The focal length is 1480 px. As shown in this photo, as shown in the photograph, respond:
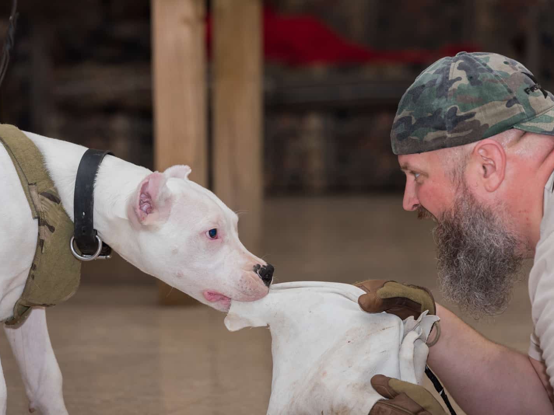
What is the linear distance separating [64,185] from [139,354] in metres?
1.61

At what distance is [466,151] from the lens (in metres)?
2.76

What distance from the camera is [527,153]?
8.80 feet

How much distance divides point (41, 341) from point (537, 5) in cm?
1098

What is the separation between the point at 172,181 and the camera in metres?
3.30

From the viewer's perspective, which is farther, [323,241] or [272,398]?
[323,241]

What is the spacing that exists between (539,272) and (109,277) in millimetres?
5138

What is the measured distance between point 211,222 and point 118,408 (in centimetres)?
72

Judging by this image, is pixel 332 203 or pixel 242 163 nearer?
pixel 242 163

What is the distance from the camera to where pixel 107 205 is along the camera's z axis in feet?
10.3

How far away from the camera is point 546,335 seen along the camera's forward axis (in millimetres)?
2316

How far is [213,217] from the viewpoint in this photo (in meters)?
3.18

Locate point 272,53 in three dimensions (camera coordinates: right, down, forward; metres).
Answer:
(-0.05, -1.70, 16.30)

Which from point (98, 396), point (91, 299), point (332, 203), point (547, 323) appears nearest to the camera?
point (547, 323)

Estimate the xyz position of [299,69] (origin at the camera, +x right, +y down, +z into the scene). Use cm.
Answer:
(24, -150, 1610)

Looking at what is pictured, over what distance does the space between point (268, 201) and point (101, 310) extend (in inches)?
357

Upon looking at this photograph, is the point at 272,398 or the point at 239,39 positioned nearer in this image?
the point at 272,398

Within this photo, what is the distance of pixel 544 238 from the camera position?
2.36 m

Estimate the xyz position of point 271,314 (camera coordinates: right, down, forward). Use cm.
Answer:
(-1, 22, 303)

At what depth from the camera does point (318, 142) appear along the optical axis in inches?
641

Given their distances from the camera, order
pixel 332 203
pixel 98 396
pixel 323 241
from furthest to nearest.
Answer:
pixel 332 203 → pixel 323 241 → pixel 98 396

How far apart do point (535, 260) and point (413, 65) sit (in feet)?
45.1

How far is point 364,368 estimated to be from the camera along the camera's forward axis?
2689 millimetres
